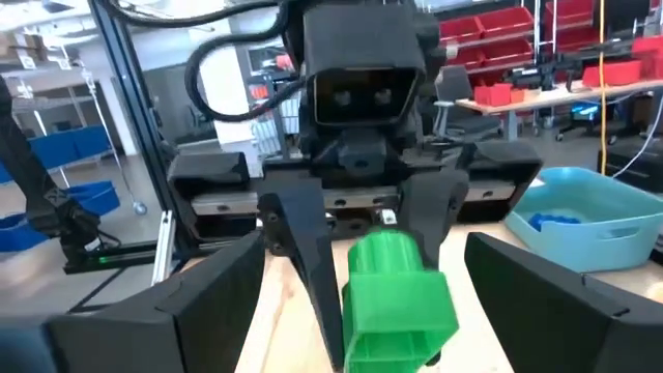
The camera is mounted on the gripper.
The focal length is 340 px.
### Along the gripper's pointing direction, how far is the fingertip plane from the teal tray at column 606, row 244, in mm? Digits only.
244

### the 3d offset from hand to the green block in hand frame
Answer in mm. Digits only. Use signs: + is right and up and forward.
(10, -17, -13)

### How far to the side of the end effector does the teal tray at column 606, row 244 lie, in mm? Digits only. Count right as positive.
308

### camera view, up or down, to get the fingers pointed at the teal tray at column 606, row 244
down

